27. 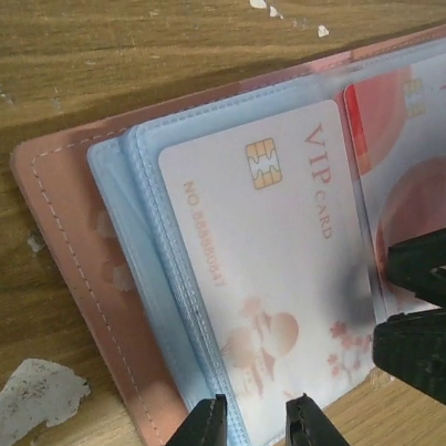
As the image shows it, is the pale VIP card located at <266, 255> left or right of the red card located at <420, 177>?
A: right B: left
B
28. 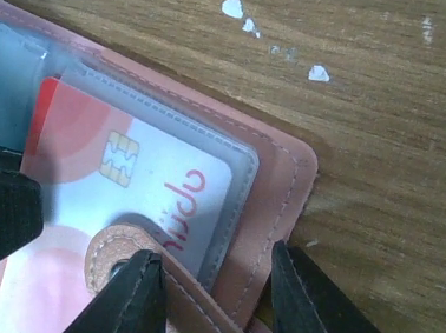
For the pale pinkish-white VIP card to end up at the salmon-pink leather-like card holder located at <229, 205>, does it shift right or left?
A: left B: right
B
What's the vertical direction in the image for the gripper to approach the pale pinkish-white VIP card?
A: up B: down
A
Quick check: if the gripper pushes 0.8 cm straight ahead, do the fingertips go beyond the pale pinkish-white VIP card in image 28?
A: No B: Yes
A
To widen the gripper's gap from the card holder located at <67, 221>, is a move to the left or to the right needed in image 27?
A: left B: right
B
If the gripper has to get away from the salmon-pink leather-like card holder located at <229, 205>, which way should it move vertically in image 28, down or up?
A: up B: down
B
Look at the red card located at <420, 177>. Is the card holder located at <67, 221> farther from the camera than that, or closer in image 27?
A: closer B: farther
A
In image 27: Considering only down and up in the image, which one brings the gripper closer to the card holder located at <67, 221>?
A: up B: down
A
